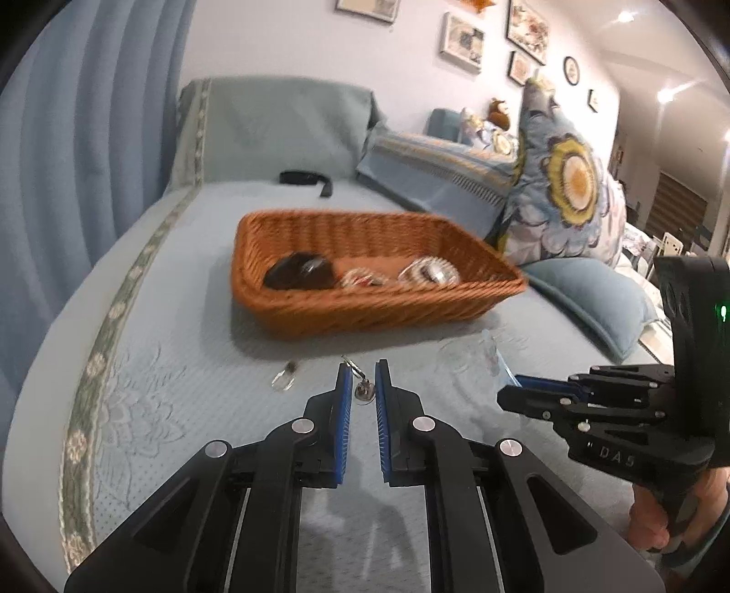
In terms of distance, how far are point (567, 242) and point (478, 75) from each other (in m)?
1.433

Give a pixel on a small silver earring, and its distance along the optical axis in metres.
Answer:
[363, 390], 0.125 metres

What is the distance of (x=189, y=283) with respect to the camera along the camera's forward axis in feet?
0.925

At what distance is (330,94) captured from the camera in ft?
2.968

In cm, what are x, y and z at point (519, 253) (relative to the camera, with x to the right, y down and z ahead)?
(28.7, -8.8, 45.8)

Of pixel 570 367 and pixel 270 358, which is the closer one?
pixel 270 358

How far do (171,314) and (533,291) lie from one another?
539mm

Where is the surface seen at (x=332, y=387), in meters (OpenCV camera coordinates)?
(-0.024, 0.063, 0.201)

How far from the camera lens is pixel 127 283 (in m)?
0.264

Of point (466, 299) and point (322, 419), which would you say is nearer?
point (322, 419)

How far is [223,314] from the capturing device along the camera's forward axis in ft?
0.815

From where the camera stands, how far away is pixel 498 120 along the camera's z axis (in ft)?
4.229

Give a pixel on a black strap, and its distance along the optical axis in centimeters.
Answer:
[306, 178], 89.7 centimeters

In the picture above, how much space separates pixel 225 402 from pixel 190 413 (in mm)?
28

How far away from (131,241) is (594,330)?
822 millimetres

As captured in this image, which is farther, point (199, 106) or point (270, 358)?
point (199, 106)

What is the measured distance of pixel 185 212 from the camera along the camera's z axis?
20.59 inches

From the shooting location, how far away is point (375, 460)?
15.6 cm

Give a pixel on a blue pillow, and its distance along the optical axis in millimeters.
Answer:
(593, 292), 364 millimeters

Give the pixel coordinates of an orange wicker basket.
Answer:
(365,310)

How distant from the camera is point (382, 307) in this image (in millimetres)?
202

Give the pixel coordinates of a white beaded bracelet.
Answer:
(429, 273)
